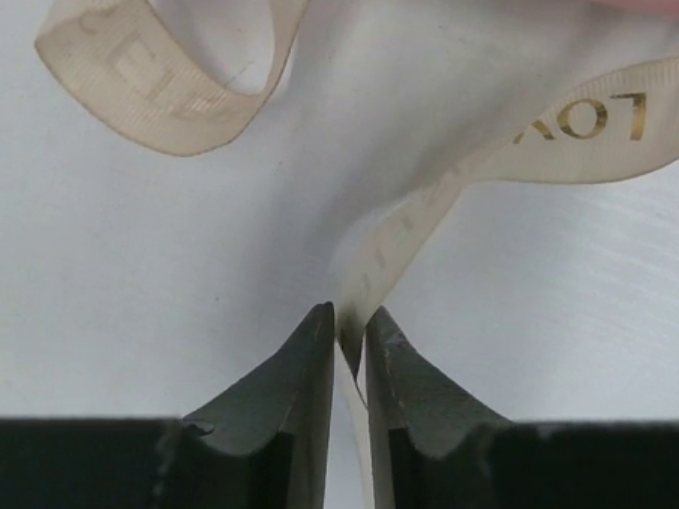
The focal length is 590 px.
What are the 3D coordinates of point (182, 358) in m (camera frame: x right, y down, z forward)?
(-0.048, 0.032, 0.180)

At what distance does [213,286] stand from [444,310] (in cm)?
6.4

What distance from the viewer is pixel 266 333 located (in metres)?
0.17

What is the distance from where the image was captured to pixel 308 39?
131mm

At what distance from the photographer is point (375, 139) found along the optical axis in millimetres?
137

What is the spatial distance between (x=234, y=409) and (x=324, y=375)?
0.04 m

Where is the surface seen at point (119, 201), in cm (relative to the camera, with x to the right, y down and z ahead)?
(-6.0, -1.4, 16.1)

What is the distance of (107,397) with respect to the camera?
0.20 m

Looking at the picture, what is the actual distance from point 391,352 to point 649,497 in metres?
0.08

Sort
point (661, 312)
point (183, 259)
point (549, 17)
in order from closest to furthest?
point (549, 17), point (661, 312), point (183, 259)

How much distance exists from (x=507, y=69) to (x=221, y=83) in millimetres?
66

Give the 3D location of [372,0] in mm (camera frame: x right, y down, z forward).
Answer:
(7, -54, 124)

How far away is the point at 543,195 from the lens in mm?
133

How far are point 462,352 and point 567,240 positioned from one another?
4.1cm

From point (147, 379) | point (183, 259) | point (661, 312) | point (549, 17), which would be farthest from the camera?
point (147, 379)

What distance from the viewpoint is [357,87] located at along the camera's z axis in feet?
0.43

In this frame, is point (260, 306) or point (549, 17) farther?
point (260, 306)

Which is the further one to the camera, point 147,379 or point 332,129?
point 147,379

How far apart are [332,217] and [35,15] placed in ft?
0.29

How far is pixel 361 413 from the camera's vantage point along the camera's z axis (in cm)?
17.2

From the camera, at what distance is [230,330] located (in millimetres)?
171

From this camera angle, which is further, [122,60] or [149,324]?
[149,324]

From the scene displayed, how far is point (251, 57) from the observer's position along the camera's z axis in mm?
136
